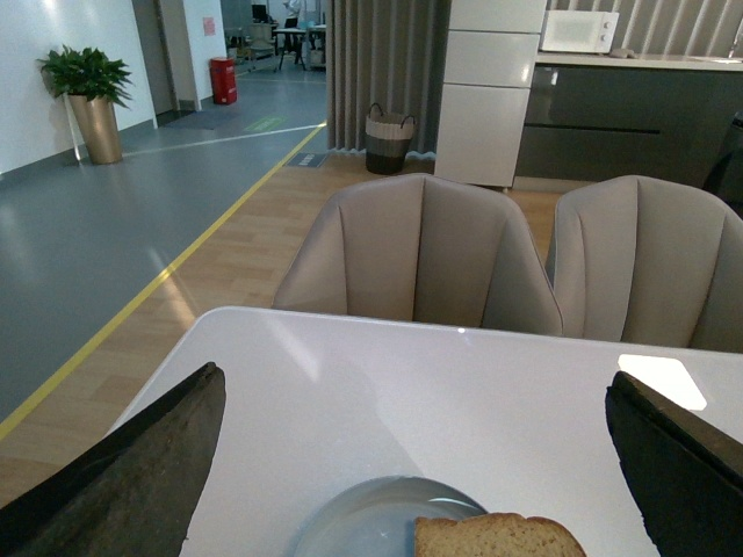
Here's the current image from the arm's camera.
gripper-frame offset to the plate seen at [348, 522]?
1.1 in left, 13.1 in down and 7.1 in forward to reach the plate seen at [348, 522].
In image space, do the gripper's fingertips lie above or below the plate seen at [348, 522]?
In the image, the gripper's fingertips are above the plate seen at [348, 522].
